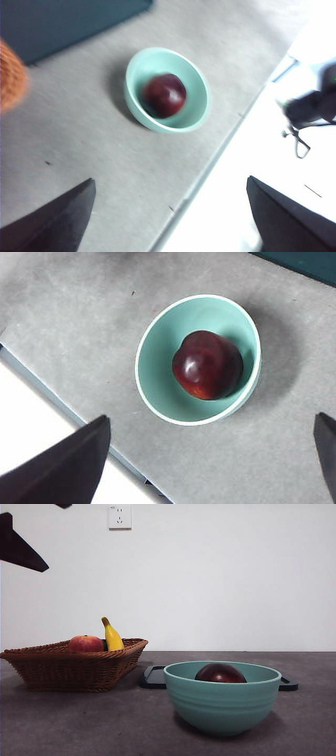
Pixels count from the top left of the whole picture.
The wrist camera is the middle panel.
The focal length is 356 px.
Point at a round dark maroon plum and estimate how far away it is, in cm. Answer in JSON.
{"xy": [206, 365], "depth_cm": 30.0}
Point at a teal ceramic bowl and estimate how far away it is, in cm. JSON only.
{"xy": [160, 389], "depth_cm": 33.5}
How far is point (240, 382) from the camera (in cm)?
33.9
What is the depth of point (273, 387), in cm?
33.6
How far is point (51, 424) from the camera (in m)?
0.417
